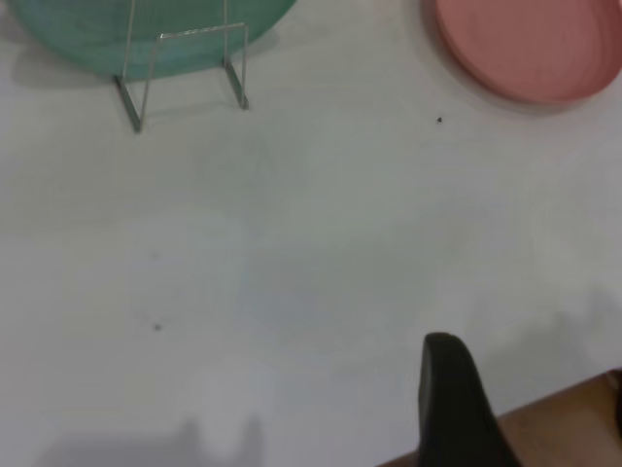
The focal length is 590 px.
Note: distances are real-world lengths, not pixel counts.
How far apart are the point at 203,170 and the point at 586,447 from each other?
36.2 cm

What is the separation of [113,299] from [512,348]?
30.0 centimetres

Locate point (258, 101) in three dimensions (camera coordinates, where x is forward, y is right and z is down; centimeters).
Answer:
(47.2, -4.7, -11.0)

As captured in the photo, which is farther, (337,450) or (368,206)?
(368,206)

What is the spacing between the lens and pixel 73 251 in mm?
403

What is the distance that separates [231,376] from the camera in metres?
0.406

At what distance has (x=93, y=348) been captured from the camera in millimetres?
389

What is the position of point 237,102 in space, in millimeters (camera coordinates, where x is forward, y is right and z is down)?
(467, -63, -108)

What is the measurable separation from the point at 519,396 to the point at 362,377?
0.411ft

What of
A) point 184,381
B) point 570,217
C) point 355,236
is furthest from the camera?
point 570,217

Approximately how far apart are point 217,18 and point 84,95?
11.3 centimetres

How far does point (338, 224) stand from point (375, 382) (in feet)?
0.399

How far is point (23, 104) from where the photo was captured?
423mm

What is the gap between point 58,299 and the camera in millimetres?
392

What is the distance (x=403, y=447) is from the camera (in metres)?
0.086

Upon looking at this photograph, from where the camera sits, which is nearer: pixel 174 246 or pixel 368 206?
pixel 174 246

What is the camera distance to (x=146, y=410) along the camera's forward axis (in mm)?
387

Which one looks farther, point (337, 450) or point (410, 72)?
point (410, 72)

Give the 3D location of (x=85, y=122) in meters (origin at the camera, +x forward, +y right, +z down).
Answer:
(0.431, -0.167, -0.085)

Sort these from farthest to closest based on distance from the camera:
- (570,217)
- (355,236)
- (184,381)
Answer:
(570,217), (355,236), (184,381)

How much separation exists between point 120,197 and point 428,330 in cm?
24.5

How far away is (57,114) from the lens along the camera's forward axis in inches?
16.82

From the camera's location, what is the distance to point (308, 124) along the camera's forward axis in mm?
478
